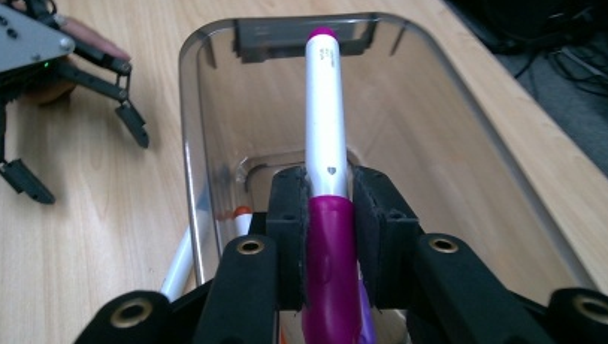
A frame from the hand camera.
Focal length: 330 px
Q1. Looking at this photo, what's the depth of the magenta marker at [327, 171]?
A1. about 10.1 cm

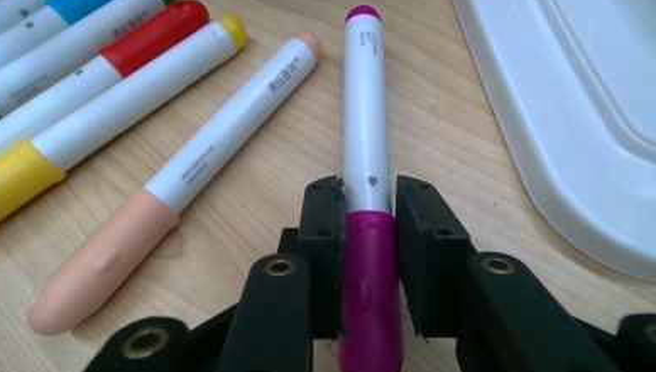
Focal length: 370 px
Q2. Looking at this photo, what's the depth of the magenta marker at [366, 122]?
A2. about 11.3 cm

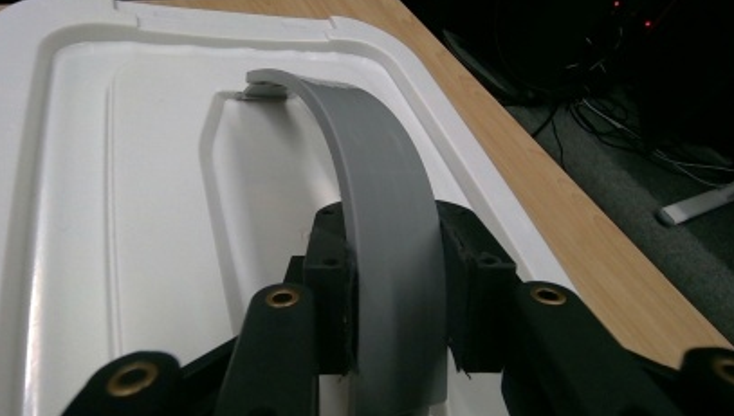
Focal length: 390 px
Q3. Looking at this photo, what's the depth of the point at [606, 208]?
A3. about 136.8 cm

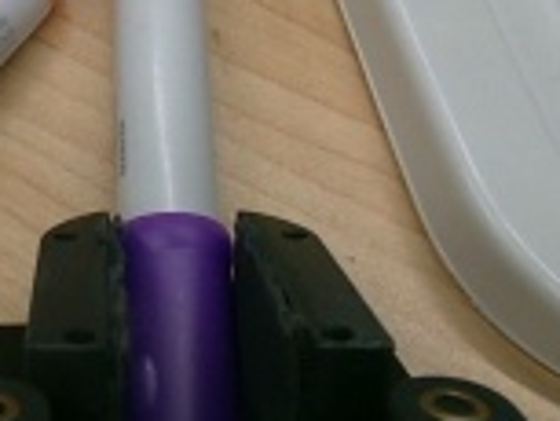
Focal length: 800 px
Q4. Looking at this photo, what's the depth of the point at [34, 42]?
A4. about 13.2 cm

